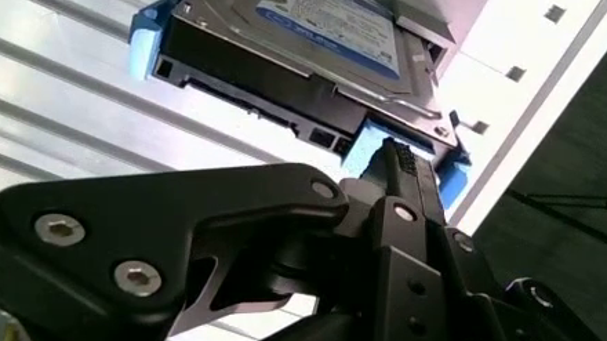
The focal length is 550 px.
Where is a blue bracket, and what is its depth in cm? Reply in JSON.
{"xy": [148, 22], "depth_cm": 15.8}
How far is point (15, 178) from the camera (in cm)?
36.7
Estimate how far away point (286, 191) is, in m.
0.109
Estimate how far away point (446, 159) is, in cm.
18.5
